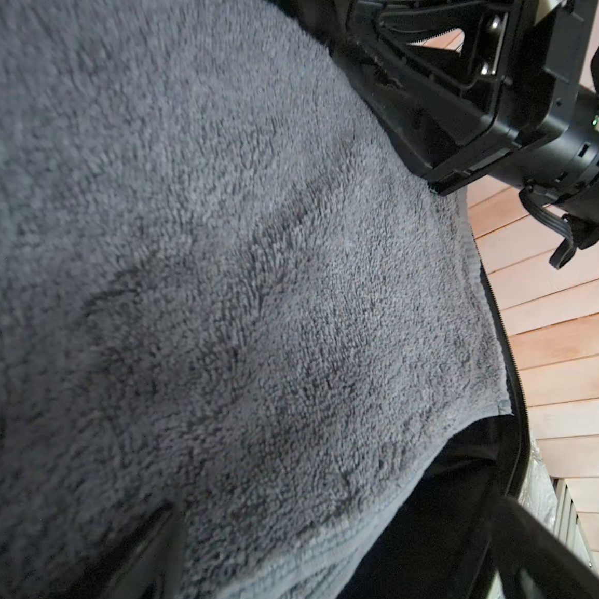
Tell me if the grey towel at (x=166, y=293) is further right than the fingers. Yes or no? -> no
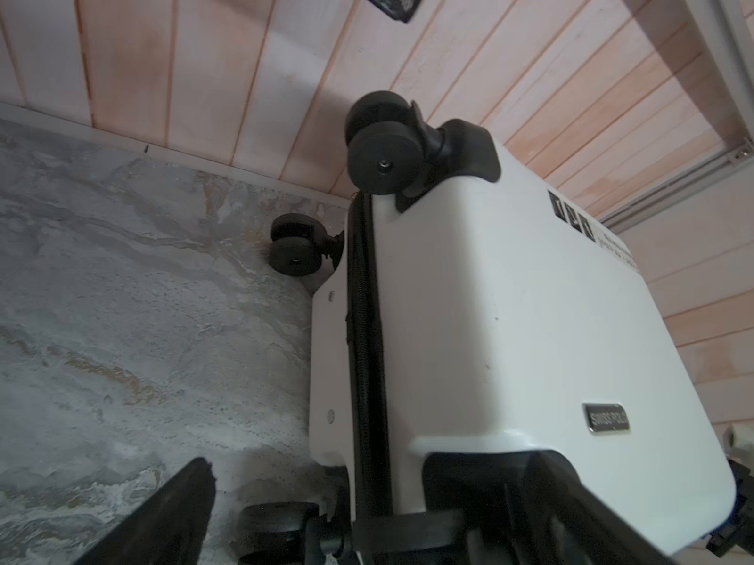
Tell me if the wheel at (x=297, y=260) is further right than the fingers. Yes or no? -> no
